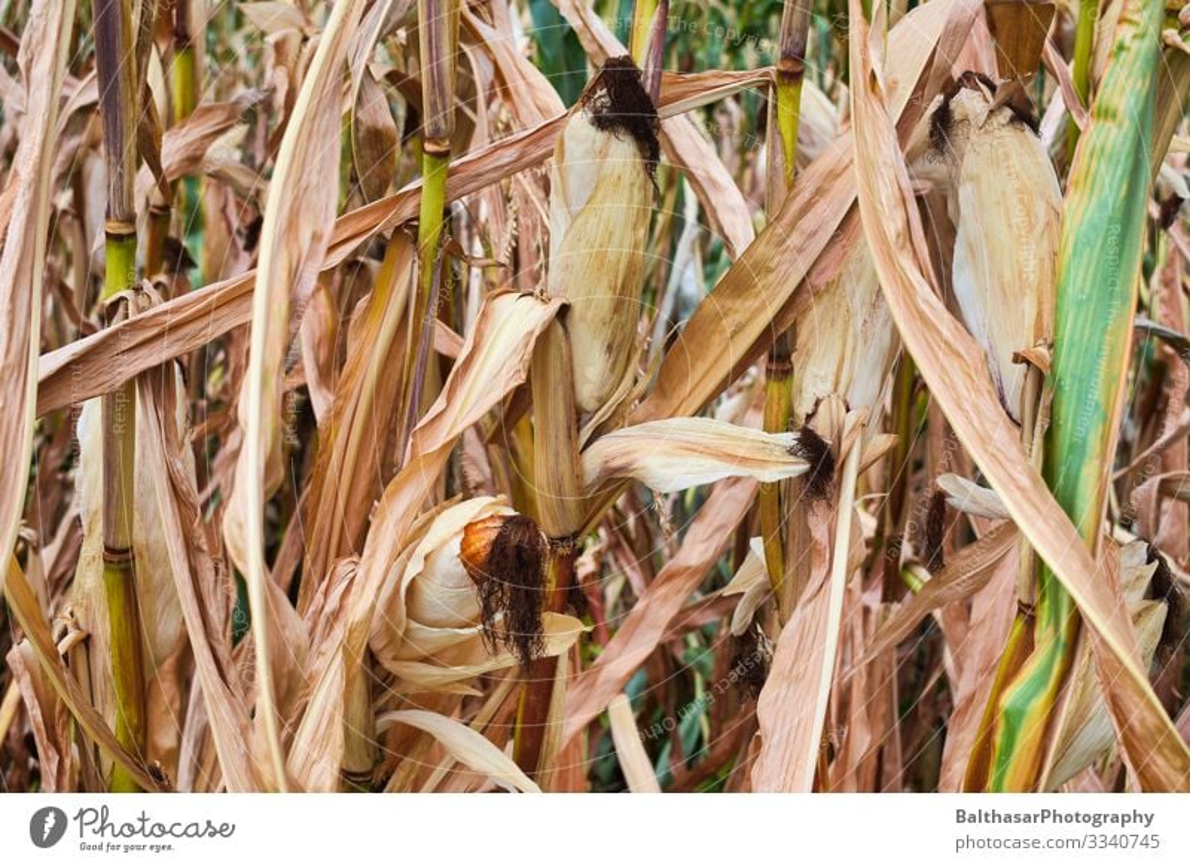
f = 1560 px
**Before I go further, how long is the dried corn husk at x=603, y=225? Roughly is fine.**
~24 centimeters.

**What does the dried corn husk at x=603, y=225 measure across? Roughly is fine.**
~6 centimeters.

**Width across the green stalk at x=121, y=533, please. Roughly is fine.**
~2 centimeters.

